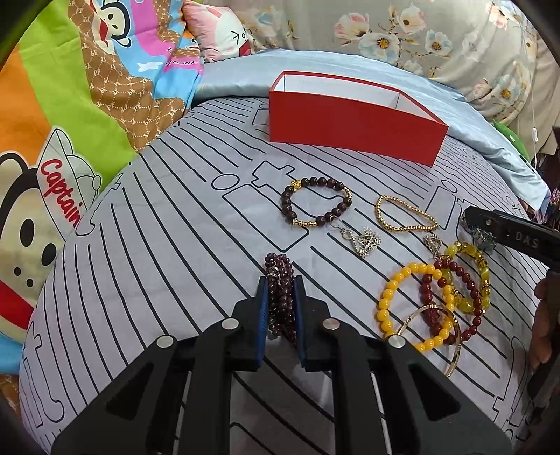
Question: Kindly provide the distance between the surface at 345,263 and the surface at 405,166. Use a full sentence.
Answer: Between the surface at 345,263 and the surface at 405,166, the distance is 171 millimetres.

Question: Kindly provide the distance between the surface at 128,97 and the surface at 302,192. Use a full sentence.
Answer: Between the surface at 128,97 and the surface at 302,192, the distance is 356 millimetres.

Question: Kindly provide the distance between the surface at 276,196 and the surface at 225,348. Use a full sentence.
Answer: Between the surface at 276,196 and the surface at 225,348, the distance is 138 millimetres.

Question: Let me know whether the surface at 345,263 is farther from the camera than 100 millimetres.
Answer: Yes

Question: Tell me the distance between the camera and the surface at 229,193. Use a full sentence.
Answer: Relative to the camera, the surface at 229,193 sits at a depth of 181 millimetres.

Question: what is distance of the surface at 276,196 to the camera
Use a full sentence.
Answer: As far as I can tell, the surface at 276,196 is 181 millimetres from the camera.

